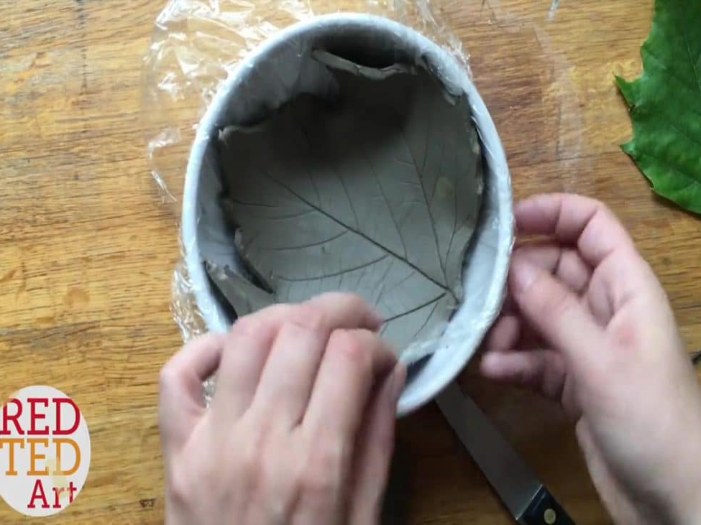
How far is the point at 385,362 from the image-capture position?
1.13 feet

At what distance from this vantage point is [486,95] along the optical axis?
0.52 meters

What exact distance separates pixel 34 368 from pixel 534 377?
344mm

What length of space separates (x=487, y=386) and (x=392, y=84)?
0.21 meters

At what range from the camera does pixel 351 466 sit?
320mm

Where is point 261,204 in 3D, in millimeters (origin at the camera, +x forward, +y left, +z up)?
(460, 56, 37)

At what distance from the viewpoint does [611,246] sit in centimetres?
44

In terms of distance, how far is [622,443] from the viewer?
0.41m

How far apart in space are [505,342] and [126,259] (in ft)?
0.87

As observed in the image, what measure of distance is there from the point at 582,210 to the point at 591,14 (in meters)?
0.17

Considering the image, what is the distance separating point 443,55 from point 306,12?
13cm

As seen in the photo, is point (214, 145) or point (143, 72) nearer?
point (214, 145)

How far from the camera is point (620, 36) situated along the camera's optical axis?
0.53m

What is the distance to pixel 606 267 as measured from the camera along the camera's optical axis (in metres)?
0.44

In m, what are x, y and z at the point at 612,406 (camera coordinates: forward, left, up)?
(0.40, -0.14, -0.08)

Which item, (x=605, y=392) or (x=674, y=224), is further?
(x=674, y=224)

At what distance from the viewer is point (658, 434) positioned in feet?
1.29

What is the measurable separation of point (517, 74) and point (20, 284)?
1.26 ft

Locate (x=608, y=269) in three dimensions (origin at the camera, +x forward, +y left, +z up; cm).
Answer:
(44, -15, 0)

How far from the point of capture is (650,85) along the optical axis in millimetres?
521
